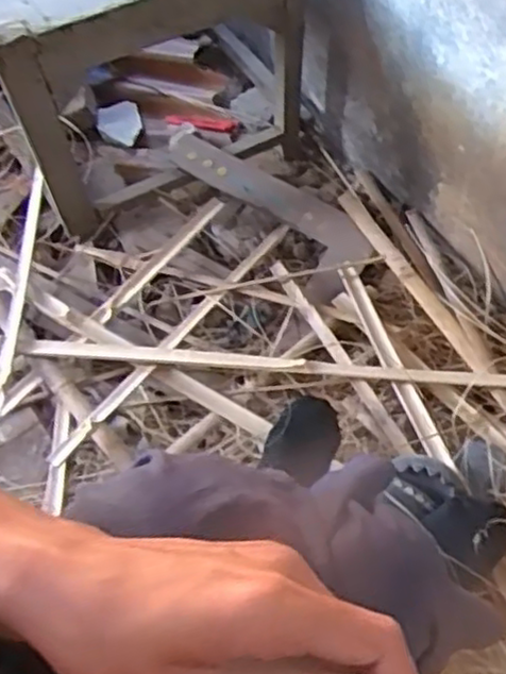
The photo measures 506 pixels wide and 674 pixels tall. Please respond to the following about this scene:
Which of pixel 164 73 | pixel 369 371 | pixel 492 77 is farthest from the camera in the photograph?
pixel 164 73

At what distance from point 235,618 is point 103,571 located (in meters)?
0.060

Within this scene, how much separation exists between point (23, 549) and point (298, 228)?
0.933 metres

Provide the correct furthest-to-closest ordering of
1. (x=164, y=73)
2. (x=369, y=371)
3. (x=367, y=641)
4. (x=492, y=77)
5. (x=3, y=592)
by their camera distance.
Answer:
(x=164, y=73)
(x=369, y=371)
(x=492, y=77)
(x=3, y=592)
(x=367, y=641)

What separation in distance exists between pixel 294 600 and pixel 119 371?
861 mm

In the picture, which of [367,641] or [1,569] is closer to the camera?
[367,641]

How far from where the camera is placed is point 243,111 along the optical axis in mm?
1369

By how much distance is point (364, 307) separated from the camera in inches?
43.45

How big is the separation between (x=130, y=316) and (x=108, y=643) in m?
0.888

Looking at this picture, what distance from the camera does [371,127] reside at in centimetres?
118.1

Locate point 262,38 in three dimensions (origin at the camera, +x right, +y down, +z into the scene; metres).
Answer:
(0.020, -0.543, 1.311)

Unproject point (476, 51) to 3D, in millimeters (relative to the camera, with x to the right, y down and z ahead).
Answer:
(279, -356, 860)

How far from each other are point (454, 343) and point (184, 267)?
1.436ft

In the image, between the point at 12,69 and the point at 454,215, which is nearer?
the point at 12,69

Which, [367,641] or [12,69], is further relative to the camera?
[12,69]

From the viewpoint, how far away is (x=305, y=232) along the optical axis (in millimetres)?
1197

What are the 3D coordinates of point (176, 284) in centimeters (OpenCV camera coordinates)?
(-11.2, -8.6, 118.1)

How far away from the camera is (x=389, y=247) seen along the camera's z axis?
115.3cm

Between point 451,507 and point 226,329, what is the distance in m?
0.443

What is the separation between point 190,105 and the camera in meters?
1.388

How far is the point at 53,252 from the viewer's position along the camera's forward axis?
1256 millimetres

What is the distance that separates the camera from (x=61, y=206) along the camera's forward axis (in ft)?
3.901

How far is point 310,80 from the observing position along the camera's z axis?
4.220ft
